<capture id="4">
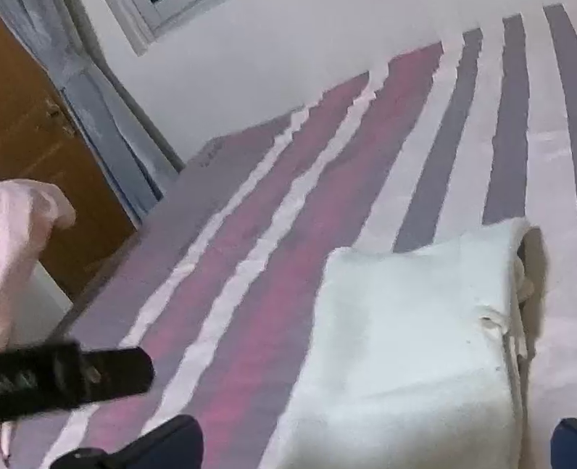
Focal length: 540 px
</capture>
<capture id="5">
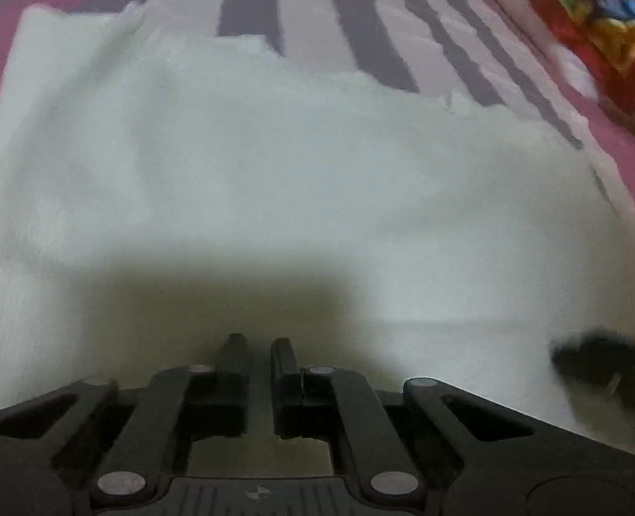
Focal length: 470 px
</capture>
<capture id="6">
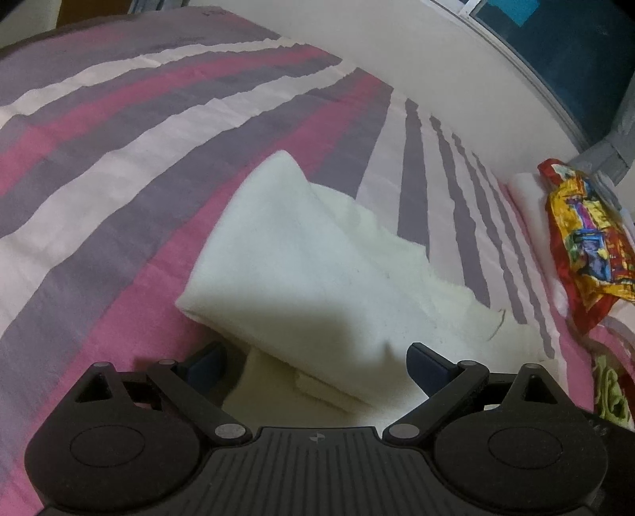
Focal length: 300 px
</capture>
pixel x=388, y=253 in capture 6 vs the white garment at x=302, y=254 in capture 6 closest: The white garment at x=302, y=254 in capture 6.
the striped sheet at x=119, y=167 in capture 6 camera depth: 0.18 metres.
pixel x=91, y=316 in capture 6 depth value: 0.12 metres.
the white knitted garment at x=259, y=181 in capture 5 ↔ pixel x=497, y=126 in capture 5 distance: 0.21 metres.
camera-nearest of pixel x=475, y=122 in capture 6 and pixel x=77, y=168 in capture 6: Pixel x=77, y=168 in capture 6.
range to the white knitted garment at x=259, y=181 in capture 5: 0.21 metres.
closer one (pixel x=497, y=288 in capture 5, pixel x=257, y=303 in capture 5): Pixel x=257, y=303 in capture 5.
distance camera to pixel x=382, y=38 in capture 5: 0.38 metres.
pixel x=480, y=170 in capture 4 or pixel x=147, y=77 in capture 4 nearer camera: Pixel x=480, y=170 in capture 4.
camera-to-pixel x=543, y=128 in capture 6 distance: 0.79 metres.
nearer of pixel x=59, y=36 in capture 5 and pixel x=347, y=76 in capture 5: Pixel x=59, y=36 in capture 5.
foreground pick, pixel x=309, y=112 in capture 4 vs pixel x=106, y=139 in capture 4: Pixel x=309, y=112 in capture 4.
